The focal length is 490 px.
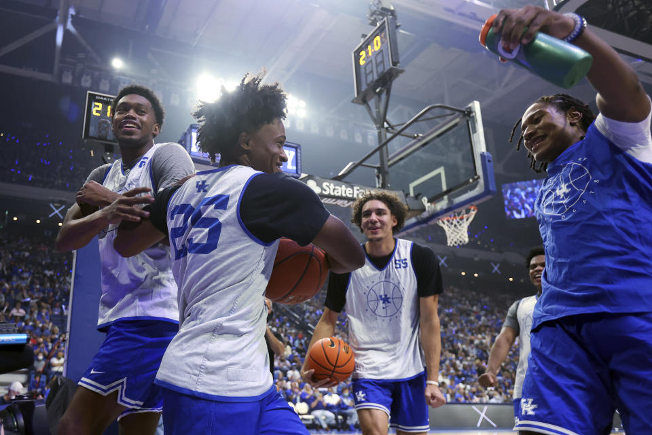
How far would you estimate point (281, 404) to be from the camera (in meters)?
1.64

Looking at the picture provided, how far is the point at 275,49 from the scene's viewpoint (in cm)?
1695

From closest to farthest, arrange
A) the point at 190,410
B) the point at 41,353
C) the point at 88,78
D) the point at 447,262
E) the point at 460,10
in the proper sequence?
1. the point at 190,410
2. the point at 41,353
3. the point at 460,10
4. the point at 88,78
5. the point at 447,262

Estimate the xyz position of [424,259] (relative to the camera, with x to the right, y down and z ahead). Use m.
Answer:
(0.74, 0.32, 3.65)

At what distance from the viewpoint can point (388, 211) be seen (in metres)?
3.84

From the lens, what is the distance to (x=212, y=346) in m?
1.52

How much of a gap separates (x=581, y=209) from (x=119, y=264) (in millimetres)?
2186

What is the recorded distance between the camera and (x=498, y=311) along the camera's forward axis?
21.7 metres

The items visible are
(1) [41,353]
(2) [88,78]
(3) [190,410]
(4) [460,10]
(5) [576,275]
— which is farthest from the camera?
(2) [88,78]

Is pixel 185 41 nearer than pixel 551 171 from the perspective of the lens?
No

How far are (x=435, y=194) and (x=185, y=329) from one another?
26.6ft

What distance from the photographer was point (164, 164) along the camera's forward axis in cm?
248

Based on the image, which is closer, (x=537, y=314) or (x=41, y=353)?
(x=537, y=314)

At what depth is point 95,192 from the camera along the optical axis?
2367 mm

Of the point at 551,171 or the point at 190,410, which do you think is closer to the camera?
the point at 190,410

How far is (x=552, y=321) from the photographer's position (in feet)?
6.69

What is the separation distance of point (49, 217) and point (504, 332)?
53.2ft

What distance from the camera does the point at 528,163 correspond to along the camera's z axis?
21.9 metres

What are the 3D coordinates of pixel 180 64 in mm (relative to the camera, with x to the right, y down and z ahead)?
(-5290, -5561, 17719)

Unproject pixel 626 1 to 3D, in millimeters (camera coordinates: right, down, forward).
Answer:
(3866, -2774, 6277)

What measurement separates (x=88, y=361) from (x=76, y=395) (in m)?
2.19

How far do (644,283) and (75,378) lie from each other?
4.27 meters

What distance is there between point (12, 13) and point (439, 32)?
13.1 m
